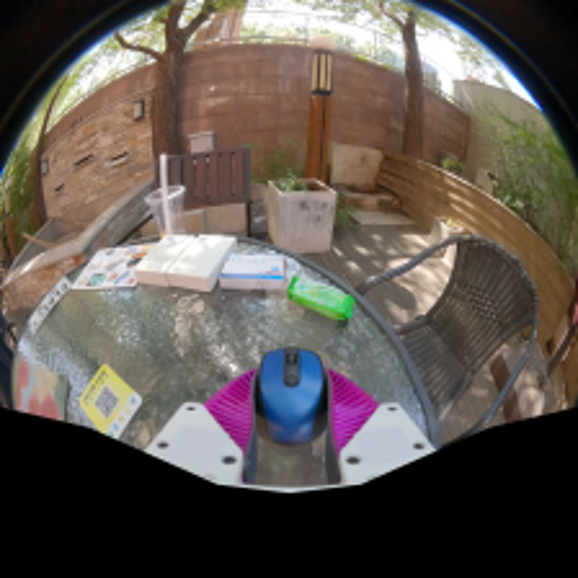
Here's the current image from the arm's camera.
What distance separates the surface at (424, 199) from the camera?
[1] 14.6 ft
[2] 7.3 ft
2

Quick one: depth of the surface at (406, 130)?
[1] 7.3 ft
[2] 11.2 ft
1

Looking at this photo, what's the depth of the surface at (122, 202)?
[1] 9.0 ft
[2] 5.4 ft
2

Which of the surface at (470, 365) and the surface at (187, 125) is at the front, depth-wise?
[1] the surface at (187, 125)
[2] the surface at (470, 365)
2

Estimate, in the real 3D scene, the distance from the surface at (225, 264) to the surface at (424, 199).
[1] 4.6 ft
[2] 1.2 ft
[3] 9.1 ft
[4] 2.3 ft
3

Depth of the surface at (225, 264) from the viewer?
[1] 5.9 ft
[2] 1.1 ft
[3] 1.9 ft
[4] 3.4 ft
2

